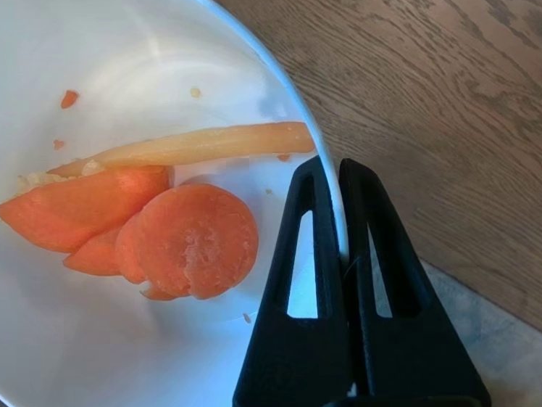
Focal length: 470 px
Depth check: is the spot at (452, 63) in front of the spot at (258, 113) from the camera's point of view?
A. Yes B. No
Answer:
B. No
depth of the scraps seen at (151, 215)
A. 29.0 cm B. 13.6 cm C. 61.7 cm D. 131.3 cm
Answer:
B. 13.6 cm
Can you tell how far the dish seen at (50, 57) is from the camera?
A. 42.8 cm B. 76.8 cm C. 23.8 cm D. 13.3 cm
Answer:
D. 13.3 cm
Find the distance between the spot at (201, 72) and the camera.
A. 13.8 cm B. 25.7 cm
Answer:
A. 13.8 cm
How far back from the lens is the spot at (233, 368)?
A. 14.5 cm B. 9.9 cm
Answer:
A. 14.5 cm
